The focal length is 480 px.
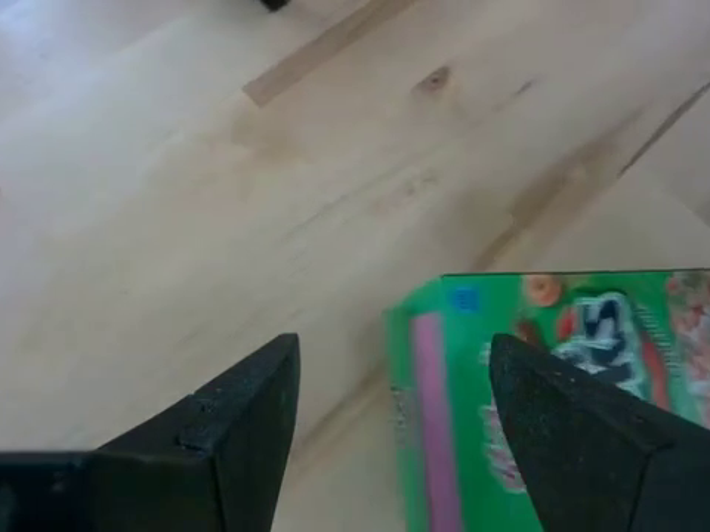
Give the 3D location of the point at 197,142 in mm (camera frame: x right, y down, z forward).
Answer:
(-62, -48, 187)

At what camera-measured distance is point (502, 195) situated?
7.79 inches

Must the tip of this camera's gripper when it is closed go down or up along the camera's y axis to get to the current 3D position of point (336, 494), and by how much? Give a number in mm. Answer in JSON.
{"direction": "down", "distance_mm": 57}

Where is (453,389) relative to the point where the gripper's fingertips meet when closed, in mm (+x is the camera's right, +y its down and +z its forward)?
(18, 15, 27)

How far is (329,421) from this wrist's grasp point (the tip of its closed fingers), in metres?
0.069

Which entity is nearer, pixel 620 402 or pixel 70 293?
pixel 620 402

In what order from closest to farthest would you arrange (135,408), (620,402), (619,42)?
(620,402)
(135,408)
(619,42)

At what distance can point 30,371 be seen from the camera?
15.8cm

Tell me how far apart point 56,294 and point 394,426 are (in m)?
0.127

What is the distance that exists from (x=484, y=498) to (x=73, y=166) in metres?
0.180

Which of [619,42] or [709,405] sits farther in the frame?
[619,42]

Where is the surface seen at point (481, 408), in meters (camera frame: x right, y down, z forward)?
(0.036, 0.040, 0.135)

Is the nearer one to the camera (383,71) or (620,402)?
(620,402)

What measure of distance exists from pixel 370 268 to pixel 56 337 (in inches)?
4.43

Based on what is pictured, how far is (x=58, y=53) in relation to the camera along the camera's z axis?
190 mm

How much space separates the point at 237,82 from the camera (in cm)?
19.6

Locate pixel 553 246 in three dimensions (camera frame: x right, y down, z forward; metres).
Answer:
(0.081, -0.008, 0.195)

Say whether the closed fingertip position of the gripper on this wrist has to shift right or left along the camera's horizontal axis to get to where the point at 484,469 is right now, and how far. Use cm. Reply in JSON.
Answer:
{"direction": "right", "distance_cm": 2.6}

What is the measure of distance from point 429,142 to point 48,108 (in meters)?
0.151

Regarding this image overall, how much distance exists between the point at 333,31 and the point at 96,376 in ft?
0.548

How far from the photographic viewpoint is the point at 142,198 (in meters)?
0.179

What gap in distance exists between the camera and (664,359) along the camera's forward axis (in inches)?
5.56

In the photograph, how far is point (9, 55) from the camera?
18.7 centimetres

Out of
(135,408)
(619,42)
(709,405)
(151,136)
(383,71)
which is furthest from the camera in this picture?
(619,42)

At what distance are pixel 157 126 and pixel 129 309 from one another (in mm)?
73

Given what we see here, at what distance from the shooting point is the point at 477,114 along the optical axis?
0.207 m

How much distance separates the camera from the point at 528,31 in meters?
0.223
